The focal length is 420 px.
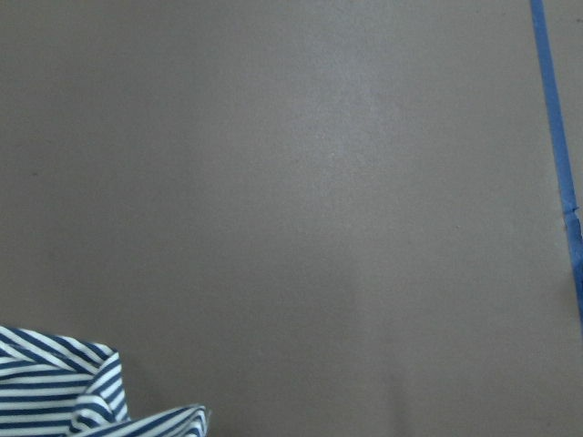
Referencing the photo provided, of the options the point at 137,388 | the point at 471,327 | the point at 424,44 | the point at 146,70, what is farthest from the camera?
the point at 424,44

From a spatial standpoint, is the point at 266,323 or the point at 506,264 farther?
the point at 506,264

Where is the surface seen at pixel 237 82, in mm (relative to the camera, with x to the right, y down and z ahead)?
(-36, -87, 273)

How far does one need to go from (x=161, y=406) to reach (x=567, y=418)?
22.3 cm

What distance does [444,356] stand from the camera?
0.24m

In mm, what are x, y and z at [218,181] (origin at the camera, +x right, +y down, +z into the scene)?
(-45, -21, 253)

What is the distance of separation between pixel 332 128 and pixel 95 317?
0.18 meters

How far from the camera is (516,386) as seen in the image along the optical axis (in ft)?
0.78

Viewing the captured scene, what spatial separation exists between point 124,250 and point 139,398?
7.9 cm

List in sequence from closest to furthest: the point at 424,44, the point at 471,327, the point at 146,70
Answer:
the point at 471,327 < the point at 146,70 < the point at 424,44

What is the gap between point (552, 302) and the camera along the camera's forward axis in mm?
252

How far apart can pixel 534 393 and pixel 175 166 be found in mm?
245

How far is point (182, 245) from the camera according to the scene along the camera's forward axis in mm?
241

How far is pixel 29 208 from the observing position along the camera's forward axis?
23.8 centimetres

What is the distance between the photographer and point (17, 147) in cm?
24.6

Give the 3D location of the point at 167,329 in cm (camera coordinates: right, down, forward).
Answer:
(-6.8, 6.1, 22.8)

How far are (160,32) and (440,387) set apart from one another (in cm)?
27.8

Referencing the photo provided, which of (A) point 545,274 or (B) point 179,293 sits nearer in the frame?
(B) point 179,293

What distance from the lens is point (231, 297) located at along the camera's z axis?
23.6 cm

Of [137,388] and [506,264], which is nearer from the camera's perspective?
[137,388]

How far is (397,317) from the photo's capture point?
0.793 feet

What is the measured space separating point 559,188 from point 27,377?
328 millimetres

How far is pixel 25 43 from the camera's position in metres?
0.27
